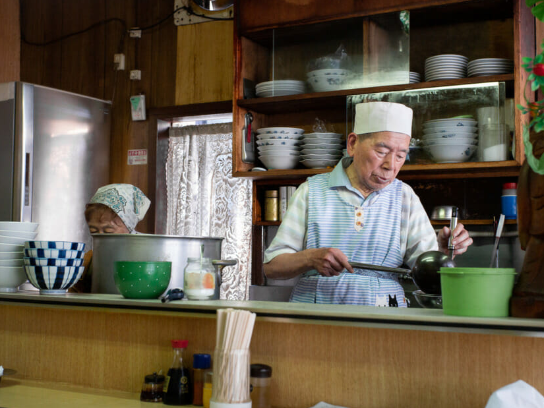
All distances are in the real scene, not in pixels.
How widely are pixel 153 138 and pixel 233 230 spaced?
83 cm

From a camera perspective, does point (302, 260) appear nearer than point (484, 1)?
Yes

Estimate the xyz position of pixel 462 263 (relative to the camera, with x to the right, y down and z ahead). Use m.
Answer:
(0.96, 0.30, 3.62)

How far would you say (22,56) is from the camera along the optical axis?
208 inches

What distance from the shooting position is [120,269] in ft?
6.31

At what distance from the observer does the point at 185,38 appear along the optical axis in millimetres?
4591

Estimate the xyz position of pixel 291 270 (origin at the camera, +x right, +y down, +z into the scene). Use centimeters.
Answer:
(7, 24, 256)

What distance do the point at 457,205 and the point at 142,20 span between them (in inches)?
97.7

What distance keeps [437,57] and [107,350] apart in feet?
7.23

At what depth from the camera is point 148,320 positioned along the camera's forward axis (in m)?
1.94

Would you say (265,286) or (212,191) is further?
(212,191)

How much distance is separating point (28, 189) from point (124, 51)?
1.24 m

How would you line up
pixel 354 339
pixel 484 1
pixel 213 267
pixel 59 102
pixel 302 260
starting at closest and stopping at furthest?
1. pixel 354 339
2. pixel 213 267
3. pixel 302 260
4. pixel 484 1
5. pixel 59 102

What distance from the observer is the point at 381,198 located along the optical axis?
2.81 meters

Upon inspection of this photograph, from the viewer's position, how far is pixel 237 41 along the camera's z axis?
154 inches

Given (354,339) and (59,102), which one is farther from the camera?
(59,102)

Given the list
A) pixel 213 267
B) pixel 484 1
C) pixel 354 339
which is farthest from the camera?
pixel 484 1

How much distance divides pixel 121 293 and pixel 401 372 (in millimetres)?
805

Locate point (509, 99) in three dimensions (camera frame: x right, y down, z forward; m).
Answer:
(1.11, -0.49, 3.34)

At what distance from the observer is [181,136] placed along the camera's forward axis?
4720mm

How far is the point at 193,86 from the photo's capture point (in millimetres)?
4531

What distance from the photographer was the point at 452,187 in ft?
12.0

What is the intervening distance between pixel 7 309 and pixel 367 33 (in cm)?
223
